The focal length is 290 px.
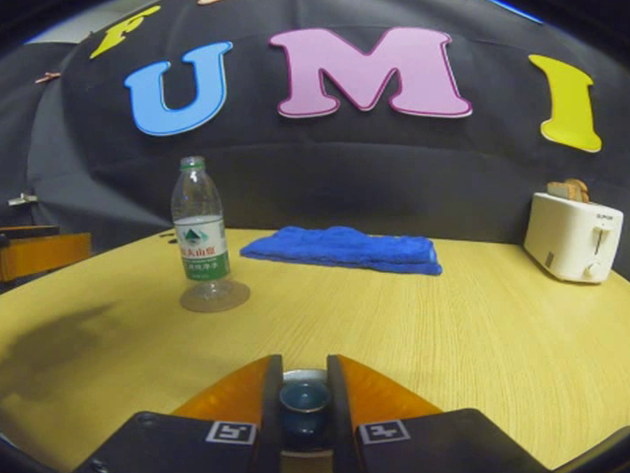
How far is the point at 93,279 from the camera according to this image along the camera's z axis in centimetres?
42.9

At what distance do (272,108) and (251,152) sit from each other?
0.407 ft

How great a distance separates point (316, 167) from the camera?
59.4 cm

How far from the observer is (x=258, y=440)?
62 mm

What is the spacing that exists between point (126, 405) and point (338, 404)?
0.205 metres

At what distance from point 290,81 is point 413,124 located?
27.8 cm

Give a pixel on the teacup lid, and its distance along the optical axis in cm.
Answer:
(305, 400), 10.0 cm

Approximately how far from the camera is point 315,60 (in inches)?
19.97

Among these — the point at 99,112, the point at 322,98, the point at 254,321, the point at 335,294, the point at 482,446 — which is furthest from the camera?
the point at 99,112

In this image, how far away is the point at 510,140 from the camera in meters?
0.469

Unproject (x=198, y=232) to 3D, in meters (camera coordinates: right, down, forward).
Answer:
(-0.144, -0.007, 0.332)

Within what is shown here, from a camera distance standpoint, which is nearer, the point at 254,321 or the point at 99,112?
the point at 254,321

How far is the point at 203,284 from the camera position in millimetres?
367

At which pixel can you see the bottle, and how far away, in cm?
[200,230], 33.3 cm

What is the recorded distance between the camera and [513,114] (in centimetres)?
44.3

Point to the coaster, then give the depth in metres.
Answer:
(215,295), 0.376 metres

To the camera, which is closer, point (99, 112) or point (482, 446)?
point (482, 446)

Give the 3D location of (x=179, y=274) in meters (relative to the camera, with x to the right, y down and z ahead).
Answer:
(-0.240, 0.073, 0.461)

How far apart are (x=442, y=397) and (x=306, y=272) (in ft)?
1.061

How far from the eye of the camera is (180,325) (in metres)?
0.300
